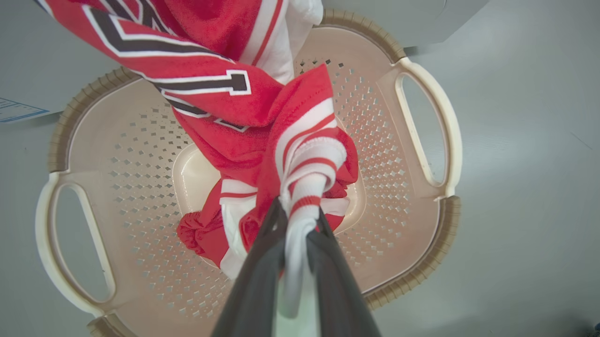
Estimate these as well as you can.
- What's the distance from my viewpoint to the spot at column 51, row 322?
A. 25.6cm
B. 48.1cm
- A
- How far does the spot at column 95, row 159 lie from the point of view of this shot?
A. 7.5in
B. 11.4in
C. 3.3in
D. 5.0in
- A
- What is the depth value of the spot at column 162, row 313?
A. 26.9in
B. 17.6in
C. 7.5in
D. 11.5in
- C
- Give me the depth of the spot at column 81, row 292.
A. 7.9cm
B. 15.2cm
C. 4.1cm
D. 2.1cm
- B
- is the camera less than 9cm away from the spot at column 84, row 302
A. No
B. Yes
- A
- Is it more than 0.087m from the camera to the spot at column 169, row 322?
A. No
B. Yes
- B
